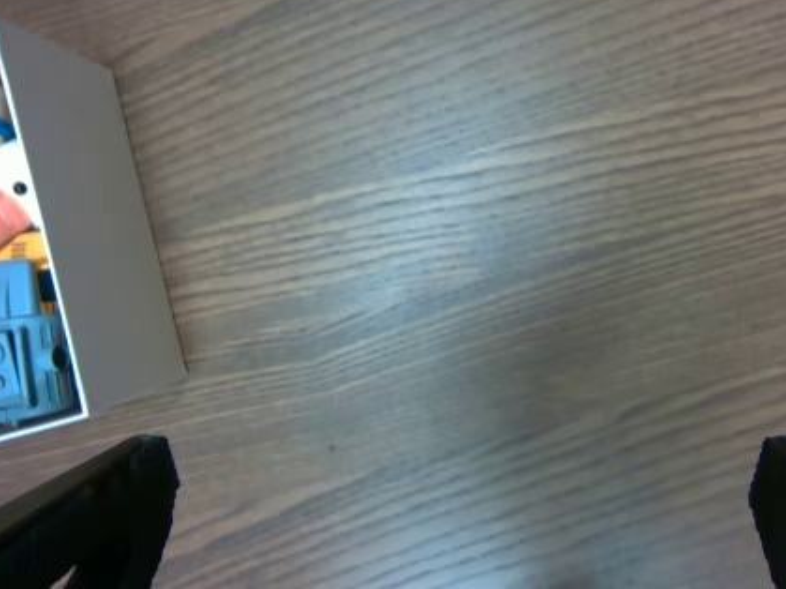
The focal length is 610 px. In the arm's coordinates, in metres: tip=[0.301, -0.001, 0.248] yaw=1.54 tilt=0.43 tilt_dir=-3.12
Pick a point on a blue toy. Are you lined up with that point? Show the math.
Blue toy: pixel (15, 370)
Going straight down, the gripper lands at: (466, 310)
Gap right in the picture ~ -0.217 m
Gap up in the picture ~ -0.025 m
Picture right, in the arm's axes = (cos(yaw), sin(yaw)) = (cos(1.54), sin(1.54)) = (0.031, 1.000)
Picture up, in the arm's axes = (-sin(yaw), cos(yaw)) = (-1.000, 0.031)
Move = gap right * picture right + gap up * picture up = -0.217 * (0.031, 1.000) + (-0.025) * (-1.000, 0.031) = (0.018, -0.218) m
Target = tip + move = (0.301, -0.001) + (0.018, -0.218) = (0.319, -0.219) m
Length of the move = sqrt(0.018**2 + (-0.218)**2) = 0.219 m
Lined up (within 0.02 m)? 0.219 >= 0.02, so no
